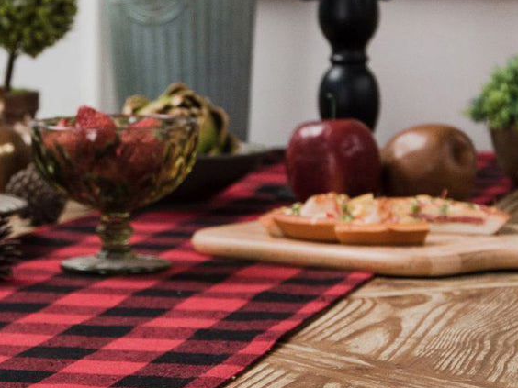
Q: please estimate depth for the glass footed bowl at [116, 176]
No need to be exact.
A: About 1.9m.
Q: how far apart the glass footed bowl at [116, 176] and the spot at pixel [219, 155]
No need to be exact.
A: About 0.4m.
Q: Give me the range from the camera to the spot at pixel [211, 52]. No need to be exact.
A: About 2.5m.
